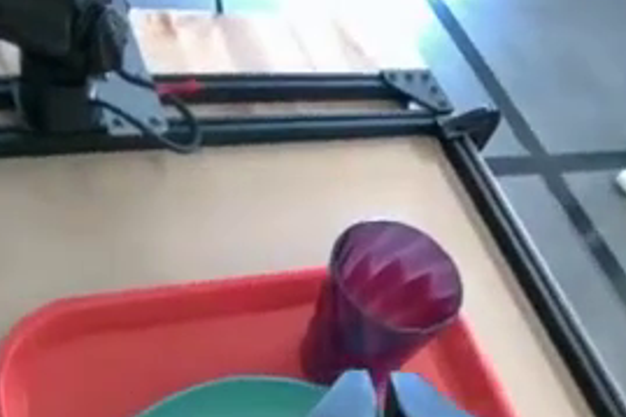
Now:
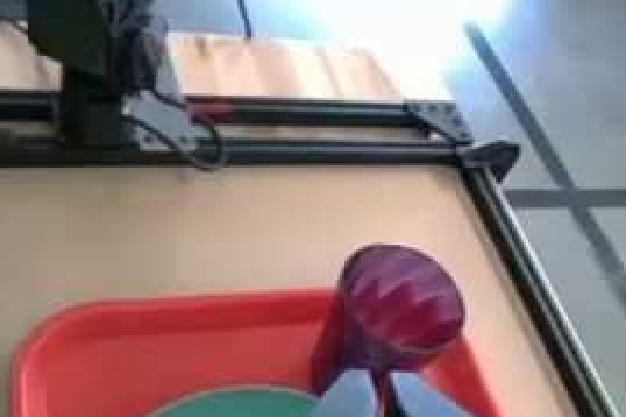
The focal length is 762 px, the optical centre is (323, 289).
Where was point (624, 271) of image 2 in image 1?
[598, 235]
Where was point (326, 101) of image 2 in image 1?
[300, 74]
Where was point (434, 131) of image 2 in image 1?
[412, 101]
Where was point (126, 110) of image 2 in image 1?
[92, 93]
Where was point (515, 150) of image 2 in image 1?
[495, 117]
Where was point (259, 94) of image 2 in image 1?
[229, 70]
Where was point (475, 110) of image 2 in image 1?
[447, 78]
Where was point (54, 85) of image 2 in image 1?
[14, 69]
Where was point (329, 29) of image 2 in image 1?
[290, 3]
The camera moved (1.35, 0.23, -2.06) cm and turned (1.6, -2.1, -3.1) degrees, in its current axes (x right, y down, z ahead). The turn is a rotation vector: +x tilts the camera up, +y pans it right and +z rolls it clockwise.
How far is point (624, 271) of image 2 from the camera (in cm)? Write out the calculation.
Match in image 1: (598, 235)
Lens distortion: small
With the camera's turn undone = (598, 235) rotated by (-1.6, 2.1, 3.1) degrees = (632, 272)
Shift in x = 632 - 624 = 8 px, too small to triangulate
Depth by eye ~ 216.1 cm
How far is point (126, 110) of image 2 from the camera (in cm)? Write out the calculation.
Match in image 1: (92, 93)
Lens distortion: small
With the camera's turn undone = (92, 93) rotated by (-1.6, 2.1, 3.1) degrees = (134, 106)
Shift in x = 134 - 126 = 8 px, too small to triangulate
Depth by eye ~ 63.3 cm
